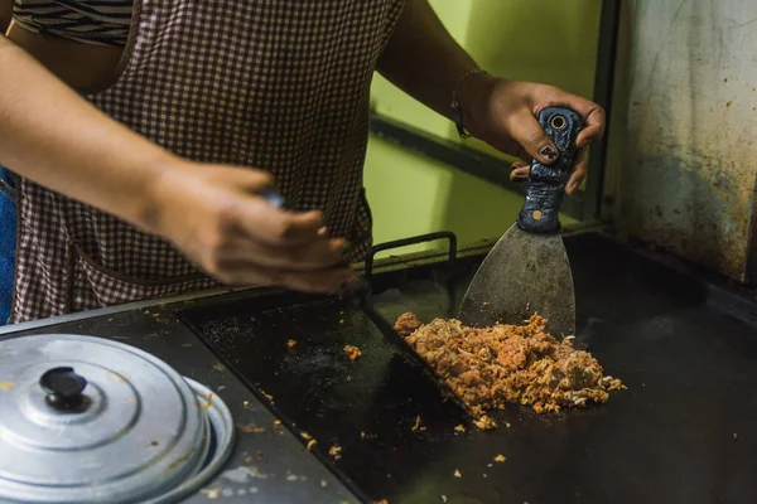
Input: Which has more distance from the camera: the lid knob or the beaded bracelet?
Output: the beaded bracelet
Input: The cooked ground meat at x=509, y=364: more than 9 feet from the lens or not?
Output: no
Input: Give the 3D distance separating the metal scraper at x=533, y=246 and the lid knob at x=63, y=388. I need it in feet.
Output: 1.5 feet
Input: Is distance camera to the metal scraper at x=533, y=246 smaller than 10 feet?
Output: yes
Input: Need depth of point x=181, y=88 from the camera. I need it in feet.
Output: 4.0 feet
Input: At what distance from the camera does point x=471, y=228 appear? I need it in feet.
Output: 5.9 feet
